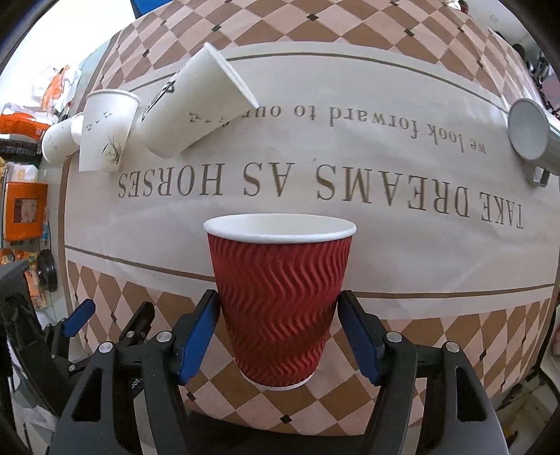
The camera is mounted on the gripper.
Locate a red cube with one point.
No red cube in view, so I can't say.
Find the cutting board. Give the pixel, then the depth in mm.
I don't see any cutting board in this image.
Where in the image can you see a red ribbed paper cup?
<280, 298>
